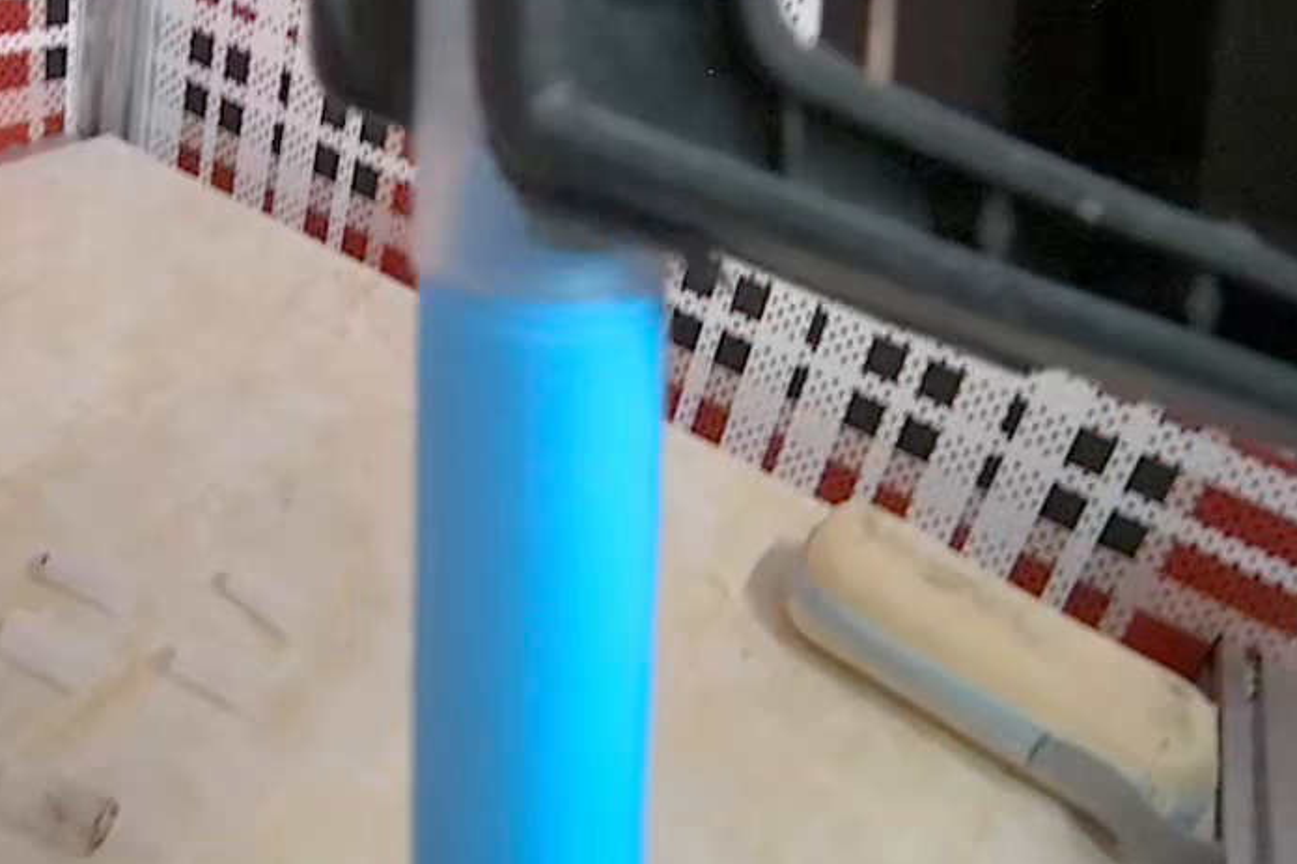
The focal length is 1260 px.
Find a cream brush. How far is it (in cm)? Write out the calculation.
Position in the image: (993, 678)
Edge pixels: (974, 749), (1064, 618)
Size in the image = √((1064 − 974)² + (749 − 618)²) = 159 px
Physical size ≈ 6.5 cm
Distance = focal length × physical size / size in the image = 1260 × 6.5 / 159 = 51.5 cm
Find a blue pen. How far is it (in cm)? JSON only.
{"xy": [527, 678], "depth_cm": 6.4}
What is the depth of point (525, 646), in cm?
6.4
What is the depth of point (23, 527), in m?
0.497
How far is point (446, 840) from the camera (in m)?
0.067
